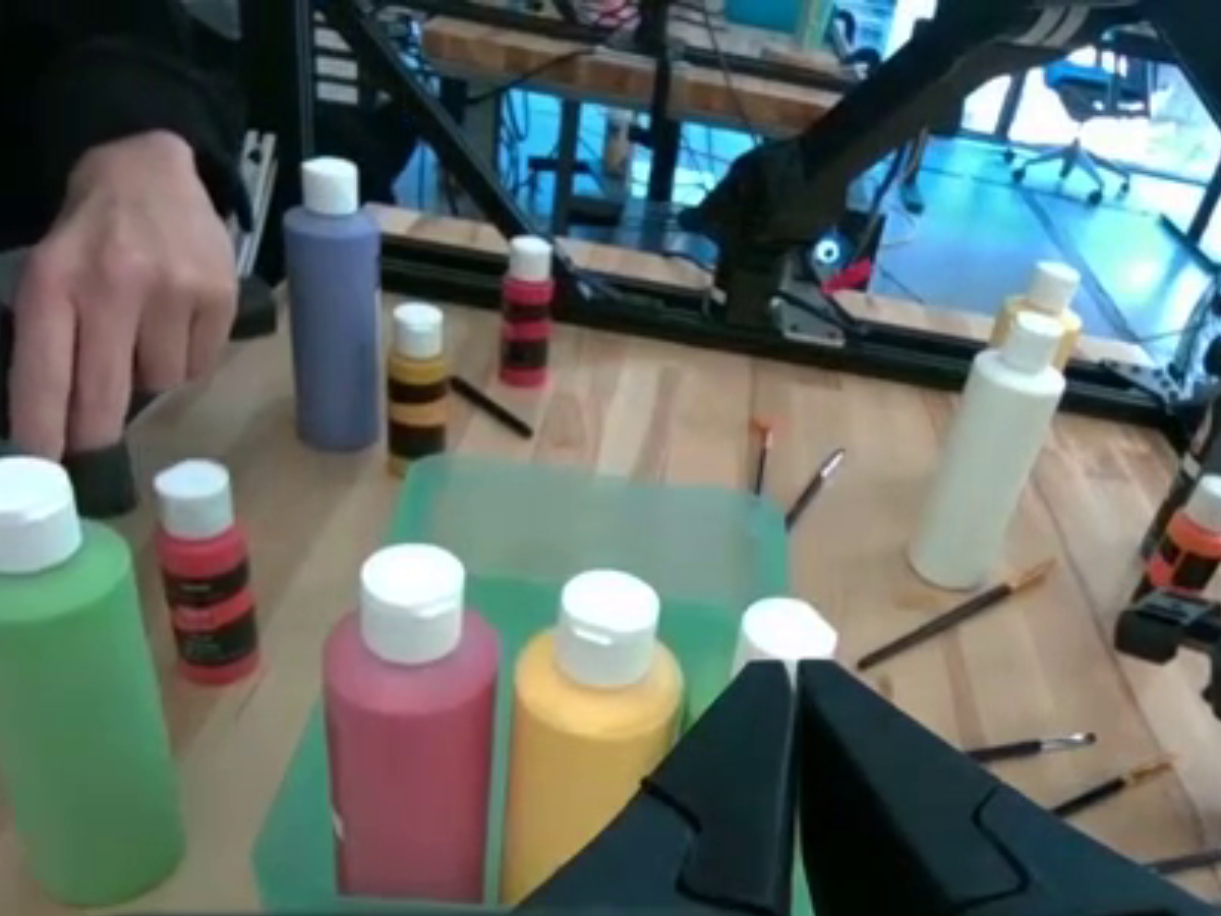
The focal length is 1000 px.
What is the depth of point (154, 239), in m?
0.387
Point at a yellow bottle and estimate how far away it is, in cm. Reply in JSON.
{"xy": [1051, 288], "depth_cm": 59.6}
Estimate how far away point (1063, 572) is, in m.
0.629
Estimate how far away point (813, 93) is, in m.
1.721
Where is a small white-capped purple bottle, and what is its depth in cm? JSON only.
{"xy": [328, 227], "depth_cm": 52.2}
